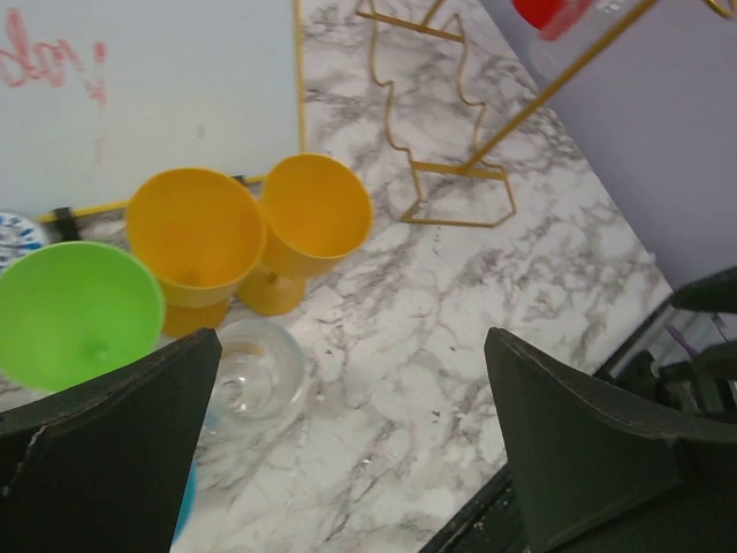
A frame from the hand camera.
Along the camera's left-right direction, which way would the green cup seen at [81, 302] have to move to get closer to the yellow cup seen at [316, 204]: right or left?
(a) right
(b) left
a
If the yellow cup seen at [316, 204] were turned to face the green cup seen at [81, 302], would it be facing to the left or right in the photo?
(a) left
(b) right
a
